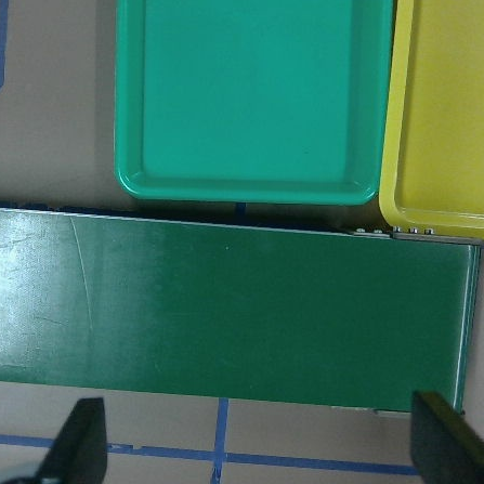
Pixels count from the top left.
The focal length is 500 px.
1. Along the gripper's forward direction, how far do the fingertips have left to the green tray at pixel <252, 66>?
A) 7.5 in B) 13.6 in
B) 13.6 in
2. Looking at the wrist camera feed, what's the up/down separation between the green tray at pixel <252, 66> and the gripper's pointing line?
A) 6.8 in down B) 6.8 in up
B) 6.8 in up
